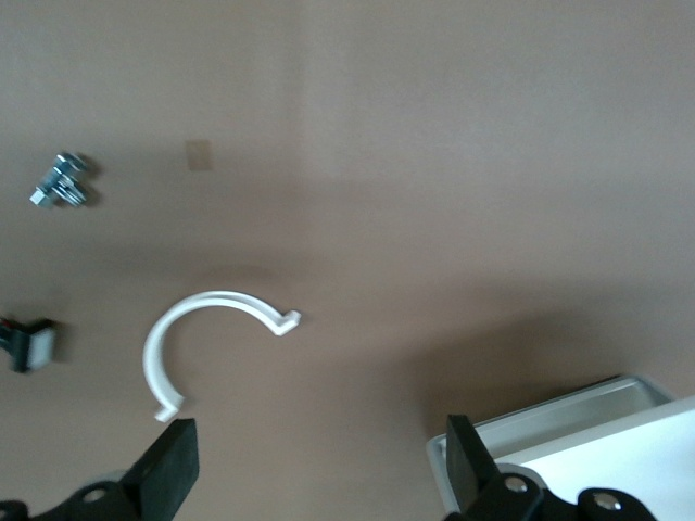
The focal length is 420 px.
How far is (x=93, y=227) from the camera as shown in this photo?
0.425 m

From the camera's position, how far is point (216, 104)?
401 mm

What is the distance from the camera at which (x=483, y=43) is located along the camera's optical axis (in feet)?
1.323

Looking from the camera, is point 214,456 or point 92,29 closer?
point 92,29

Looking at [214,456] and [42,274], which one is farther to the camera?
[214,456]

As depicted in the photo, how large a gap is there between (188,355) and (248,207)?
184 mm

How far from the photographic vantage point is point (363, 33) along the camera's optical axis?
39.2cm

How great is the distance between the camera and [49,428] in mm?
489

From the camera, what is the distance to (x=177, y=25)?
0.379m

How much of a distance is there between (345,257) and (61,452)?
16.33 inches

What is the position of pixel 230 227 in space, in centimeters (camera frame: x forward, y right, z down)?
(43.6, -12.5, -3.9)

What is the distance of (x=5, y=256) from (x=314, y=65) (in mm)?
368

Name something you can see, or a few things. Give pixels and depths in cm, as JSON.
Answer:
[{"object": "drawer", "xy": [565, 418], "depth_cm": 50.9}, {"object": "white curved clip", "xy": [168, 319], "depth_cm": 45.0}, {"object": "bolt", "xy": [62, 181], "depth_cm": 39.8}]

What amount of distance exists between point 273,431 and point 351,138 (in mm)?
356

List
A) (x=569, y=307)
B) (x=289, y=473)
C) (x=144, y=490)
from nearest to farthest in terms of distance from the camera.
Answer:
1. (x=144, y=490)
2. (x=569, y=307)
3. (x=289, y=473)

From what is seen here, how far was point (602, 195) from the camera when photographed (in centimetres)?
45.6

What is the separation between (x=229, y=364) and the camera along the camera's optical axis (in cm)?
48.2

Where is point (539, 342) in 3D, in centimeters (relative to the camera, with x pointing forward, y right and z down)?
(50.4, 22.6, 9.3)
